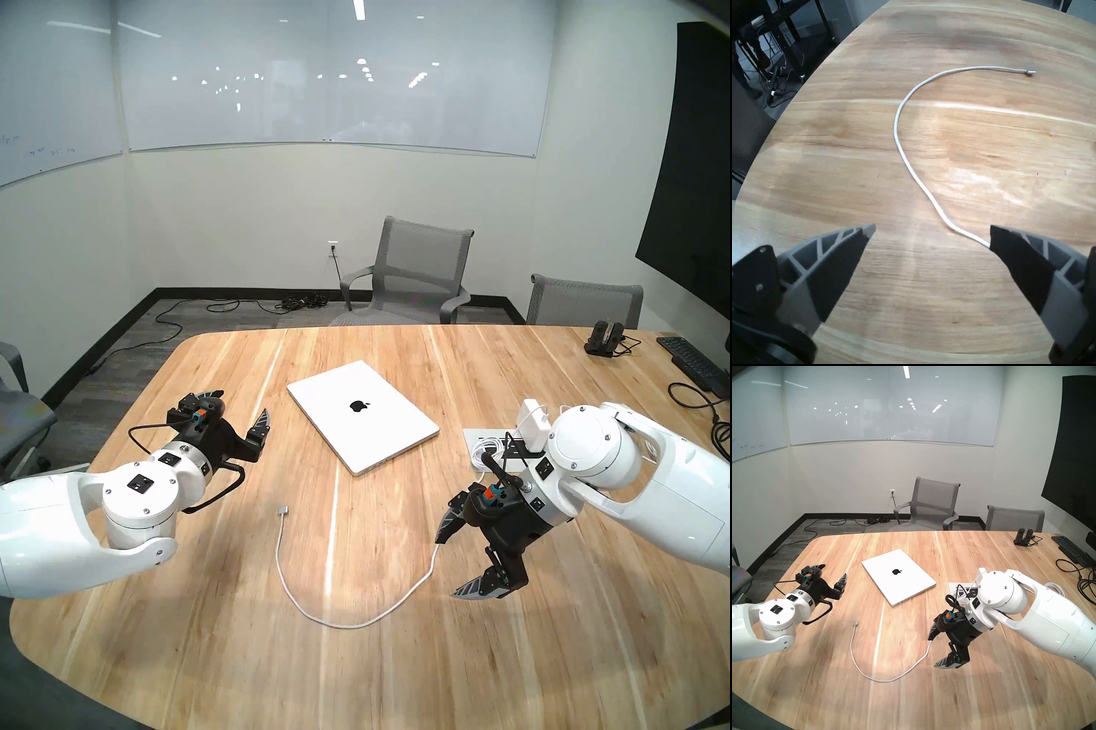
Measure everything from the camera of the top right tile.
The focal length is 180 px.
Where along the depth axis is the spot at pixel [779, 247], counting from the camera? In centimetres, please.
17.9 cm

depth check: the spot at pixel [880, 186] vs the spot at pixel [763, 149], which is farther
the spot at pixel [763, 149]

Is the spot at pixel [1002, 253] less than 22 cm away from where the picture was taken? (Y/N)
Y

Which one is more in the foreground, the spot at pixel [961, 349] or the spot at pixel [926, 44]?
the spot at pixel [961, 349]

